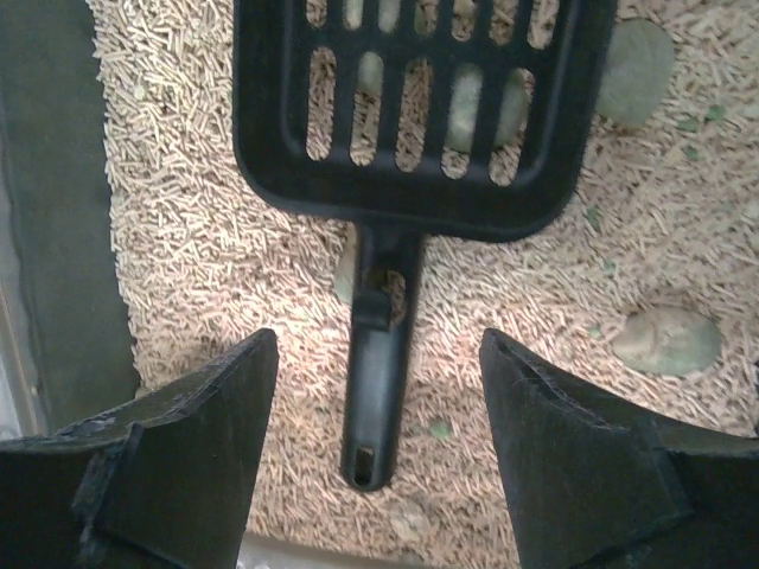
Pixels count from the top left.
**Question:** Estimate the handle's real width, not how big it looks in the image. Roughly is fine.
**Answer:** 21mm.

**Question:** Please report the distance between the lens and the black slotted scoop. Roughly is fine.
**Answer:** 143mm.

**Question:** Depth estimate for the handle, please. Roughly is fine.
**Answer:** 150mm.

